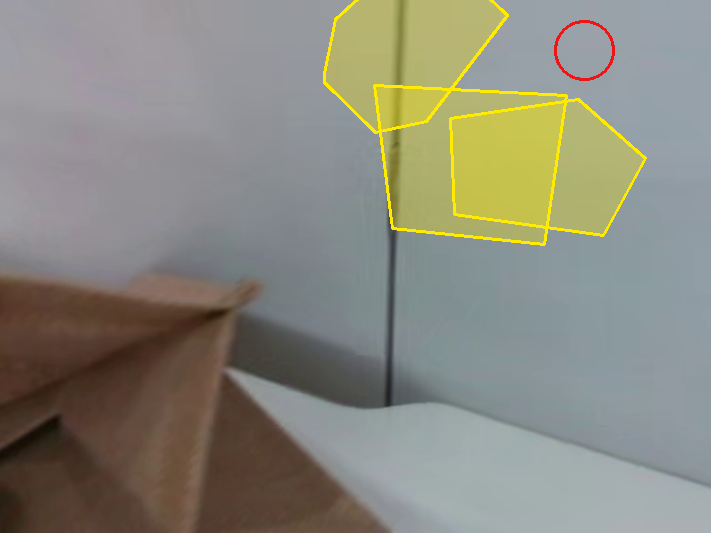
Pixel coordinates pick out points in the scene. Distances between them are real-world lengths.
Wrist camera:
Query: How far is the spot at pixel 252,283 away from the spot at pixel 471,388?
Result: 140 mm.
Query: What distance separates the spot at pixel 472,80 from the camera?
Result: 272 mm.
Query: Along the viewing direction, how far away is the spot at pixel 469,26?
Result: 260 mm.
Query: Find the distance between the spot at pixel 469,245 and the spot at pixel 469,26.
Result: 104 mm.
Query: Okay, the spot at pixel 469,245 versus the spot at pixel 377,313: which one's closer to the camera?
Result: The spot at pixel 469,245.
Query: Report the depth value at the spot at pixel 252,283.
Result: 394 mm.
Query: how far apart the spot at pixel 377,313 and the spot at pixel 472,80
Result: 146 mm.
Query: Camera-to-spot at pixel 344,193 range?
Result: 331 mm.
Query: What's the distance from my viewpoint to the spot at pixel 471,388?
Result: 380 mm.
